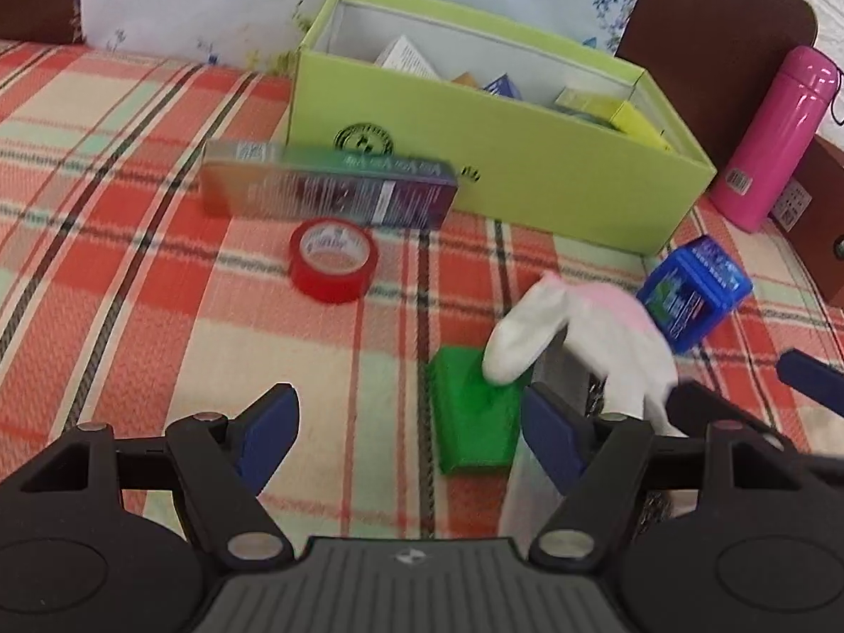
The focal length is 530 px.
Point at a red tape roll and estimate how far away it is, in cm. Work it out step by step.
Pixel: (331, 252)
Edges: (289, 261), (377, 261)
Span in pixels = 377 - 289 = 88 px
Actual span ≈ 4.5 cm
Distance = focal length × actual span / span in pixels = 530 × 4.5 / 88 = 27.1 cm
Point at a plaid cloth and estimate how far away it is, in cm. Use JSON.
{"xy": [52, 278], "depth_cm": 22.7}
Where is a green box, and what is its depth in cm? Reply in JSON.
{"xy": [536, 166], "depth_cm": 31.7}
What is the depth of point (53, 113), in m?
0.312
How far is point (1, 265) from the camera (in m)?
0.220
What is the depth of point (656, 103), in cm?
39.0
